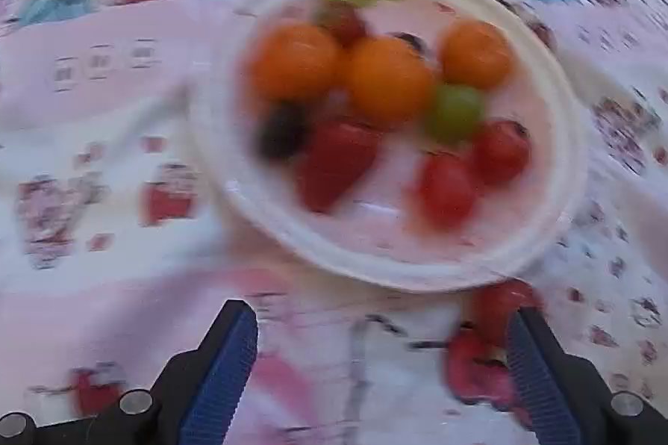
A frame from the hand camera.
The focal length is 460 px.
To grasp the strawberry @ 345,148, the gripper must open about 3 centimetres.
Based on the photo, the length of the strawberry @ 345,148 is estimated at 4 centimetres.
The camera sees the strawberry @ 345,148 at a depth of 19 centimetres.
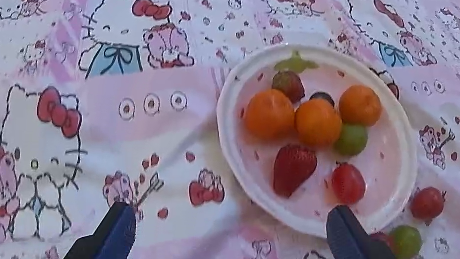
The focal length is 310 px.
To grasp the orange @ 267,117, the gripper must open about 4 centimetres.
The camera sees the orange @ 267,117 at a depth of 25 centimetres.
